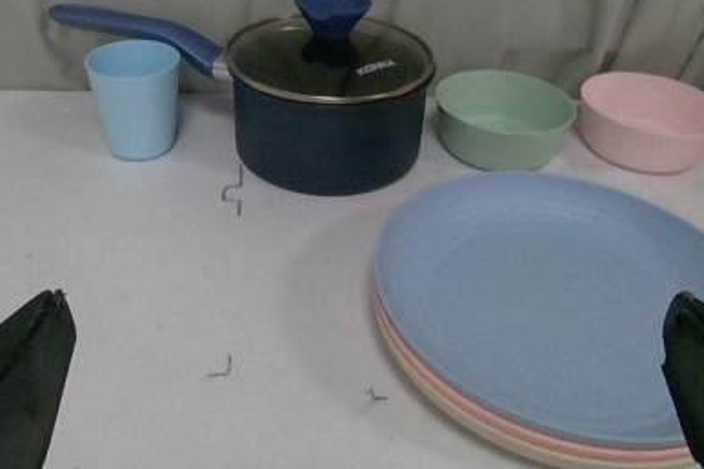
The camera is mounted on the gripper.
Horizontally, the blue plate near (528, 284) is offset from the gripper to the right.
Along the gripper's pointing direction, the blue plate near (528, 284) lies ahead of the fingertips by 29 centimetres.
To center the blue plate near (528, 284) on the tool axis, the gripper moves 15 centimetres right and 25 centimetres down.
